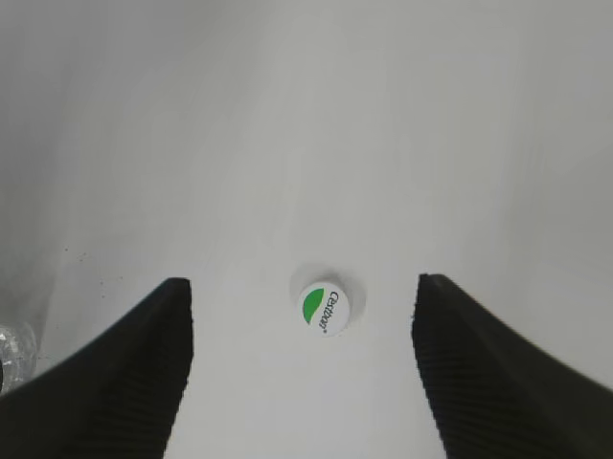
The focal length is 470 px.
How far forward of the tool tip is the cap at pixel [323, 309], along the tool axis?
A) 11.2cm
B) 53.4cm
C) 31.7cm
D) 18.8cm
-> A
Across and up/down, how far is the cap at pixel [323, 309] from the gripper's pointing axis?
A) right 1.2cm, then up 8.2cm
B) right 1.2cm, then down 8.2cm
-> B
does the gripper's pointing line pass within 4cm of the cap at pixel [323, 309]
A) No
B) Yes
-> A
